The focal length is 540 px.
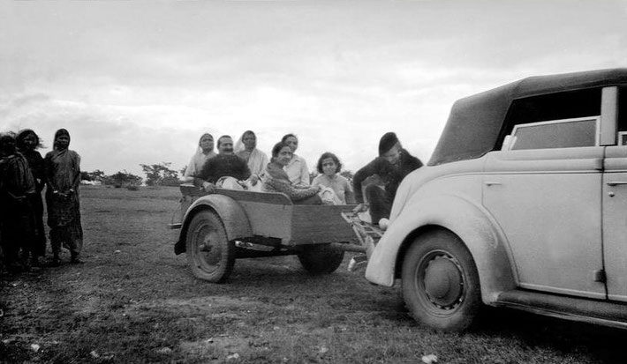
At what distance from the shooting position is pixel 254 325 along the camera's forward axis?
4129 mm

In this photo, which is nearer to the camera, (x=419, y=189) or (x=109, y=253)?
(x=419, y=189)

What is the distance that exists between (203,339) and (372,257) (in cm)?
141

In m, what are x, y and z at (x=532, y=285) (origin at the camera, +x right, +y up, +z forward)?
(1.39, -0.65, 3.45)

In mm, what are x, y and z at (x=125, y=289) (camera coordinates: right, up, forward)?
(-1852, -1063, 5363)

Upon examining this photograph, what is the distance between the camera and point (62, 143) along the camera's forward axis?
7.18m

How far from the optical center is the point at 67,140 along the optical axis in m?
7.24

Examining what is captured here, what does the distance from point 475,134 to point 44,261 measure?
231 inches

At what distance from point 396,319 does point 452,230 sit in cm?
100

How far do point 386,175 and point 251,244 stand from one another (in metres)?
1.74

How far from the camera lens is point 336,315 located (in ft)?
14.7

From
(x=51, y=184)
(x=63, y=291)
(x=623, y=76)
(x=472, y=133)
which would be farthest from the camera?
(x=51, y=184)

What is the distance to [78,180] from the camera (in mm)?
7289

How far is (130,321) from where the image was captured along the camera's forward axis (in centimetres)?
415

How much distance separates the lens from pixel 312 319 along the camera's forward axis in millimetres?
4316

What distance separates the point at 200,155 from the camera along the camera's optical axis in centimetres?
812

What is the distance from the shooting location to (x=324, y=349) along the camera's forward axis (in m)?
3.46

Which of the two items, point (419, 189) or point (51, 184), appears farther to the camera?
point (51, 184)

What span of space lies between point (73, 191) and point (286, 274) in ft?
10.0

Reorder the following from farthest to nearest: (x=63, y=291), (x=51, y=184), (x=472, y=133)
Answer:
(x=51, y=184), (x=63, y=291), (x=472, y=133)

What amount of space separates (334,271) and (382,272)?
2.81m

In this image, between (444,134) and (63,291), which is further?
(63,291)

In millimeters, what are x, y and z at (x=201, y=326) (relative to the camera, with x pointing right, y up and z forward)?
(-826, -1071, 4020)
